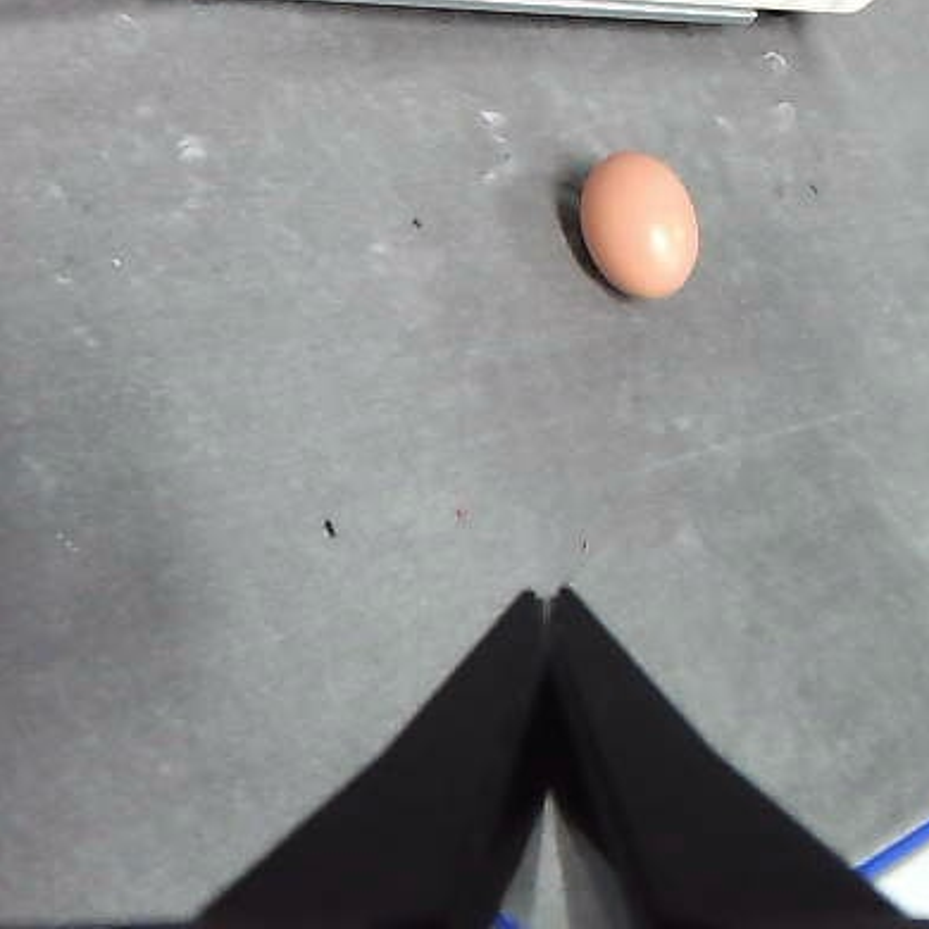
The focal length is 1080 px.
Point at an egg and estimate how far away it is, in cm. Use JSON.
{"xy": [641, 227], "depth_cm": 40.1}
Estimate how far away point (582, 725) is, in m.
0.088
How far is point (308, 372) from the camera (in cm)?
34.4
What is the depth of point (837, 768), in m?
0.372
